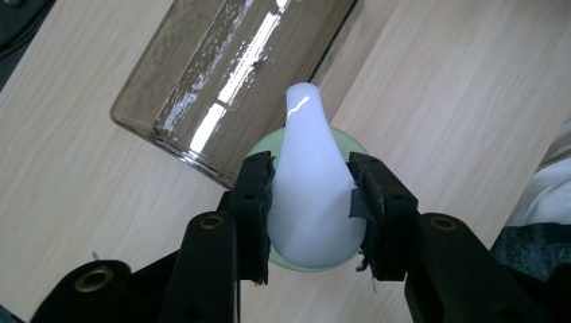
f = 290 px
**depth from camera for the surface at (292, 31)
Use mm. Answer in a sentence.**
The surface at (292, 31) has a depth from the camera of 344 millimeters.

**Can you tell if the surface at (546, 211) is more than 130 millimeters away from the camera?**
Yes.

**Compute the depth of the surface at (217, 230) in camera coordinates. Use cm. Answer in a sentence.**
The surface at (217, 230) is at a depth of 6.9 centimeters.

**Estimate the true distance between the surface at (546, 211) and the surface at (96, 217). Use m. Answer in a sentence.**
The surface at (546, 211) and the surface at (96, 217) are 0.508 meters apart.

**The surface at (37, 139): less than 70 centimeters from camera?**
Yes.

